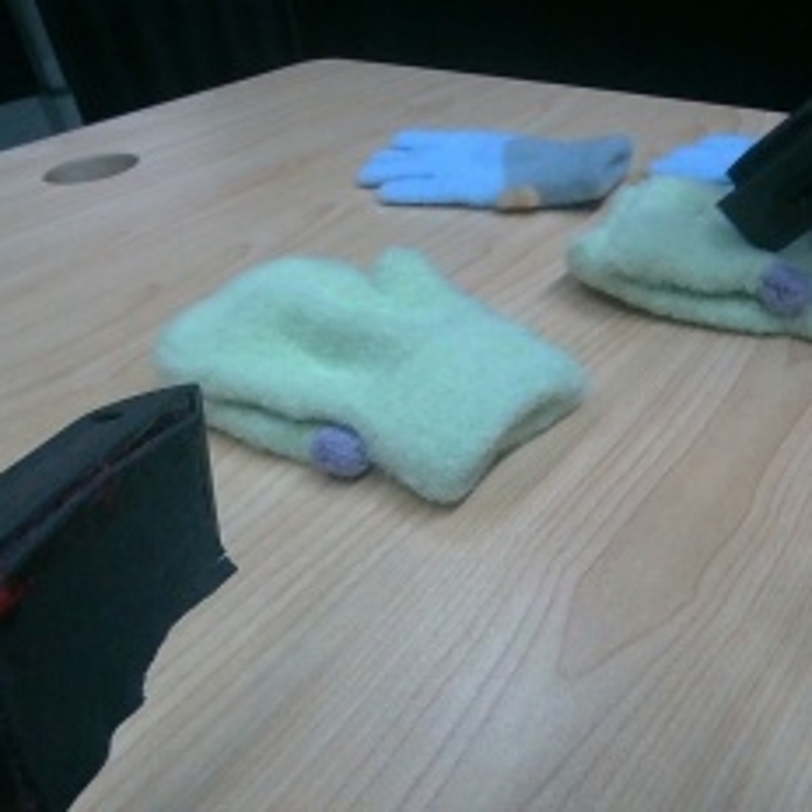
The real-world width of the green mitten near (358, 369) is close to 4 inches.
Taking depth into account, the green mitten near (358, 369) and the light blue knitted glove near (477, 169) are 7 inches apart.
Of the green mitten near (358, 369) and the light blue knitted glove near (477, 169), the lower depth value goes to the green mitten.
